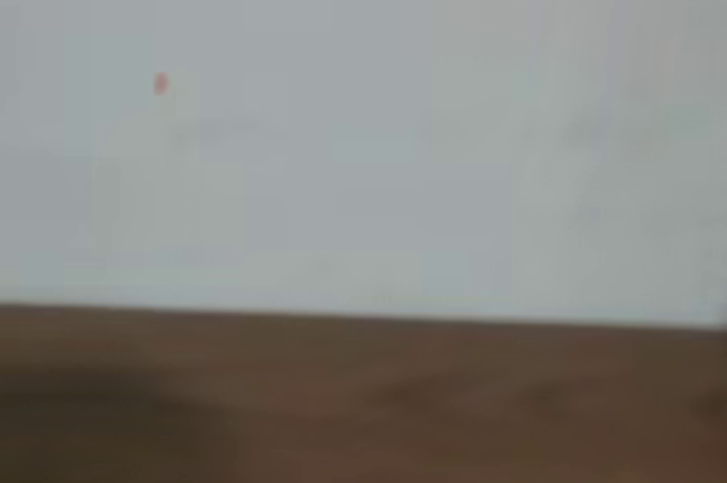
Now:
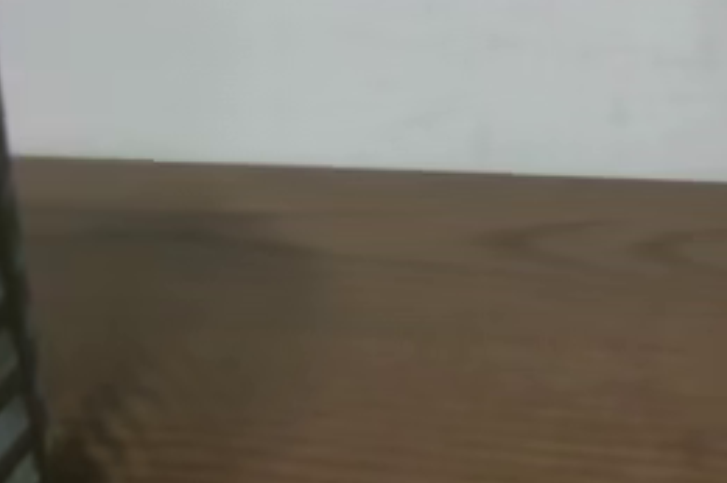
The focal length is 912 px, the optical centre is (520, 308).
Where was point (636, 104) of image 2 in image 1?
[521, 256]
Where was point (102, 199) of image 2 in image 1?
[10, 351]
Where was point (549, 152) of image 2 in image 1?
[442, 297]
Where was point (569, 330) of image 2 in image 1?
out of view
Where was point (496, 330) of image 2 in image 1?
out of view
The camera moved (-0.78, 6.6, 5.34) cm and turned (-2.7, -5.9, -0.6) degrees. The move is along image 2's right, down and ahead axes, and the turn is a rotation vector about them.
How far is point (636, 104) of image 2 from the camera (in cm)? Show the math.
Same point in image 1: (521, 256)
Lens distortion: small
Corrected for the turn = (521, 256) rotated by (2.7, 5.9, 0.6) degrees = (616, 213)
Disparity in y = 213 − 104 = 109 px
Pixels from centre = 213 − 308 = -95 px
Depth = (focal length × move down − pixels from centre × move ahead) ÷ disparity = (912 × 6.6 − (-95) × 5.34) ÷ 109 = (6019.2 − (-507.3)) ÷ 109 = 6526.5 ÷ 109 = 59.9 cm
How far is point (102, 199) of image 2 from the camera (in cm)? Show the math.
Same point in image 1: (10, 351)
Lens distortion: small
Corrected for the turn = (10, 351) rotated by (2.7, 5.9, 0.6) degrees = (127, 302)
Disparity in y = 302 − 199 = 103 px
Pixels from centre = 302 − 308 = -6 px
Depth = (focal length × move down − pixels from centre × move ahead) ÷ disparity = (912 × 6.6 − (-6) × 5.34) ÷ 103 = (6019.2 − (-32.04)) ÷ 103 = 6051.24 ÷ 103 = 58.7 cm
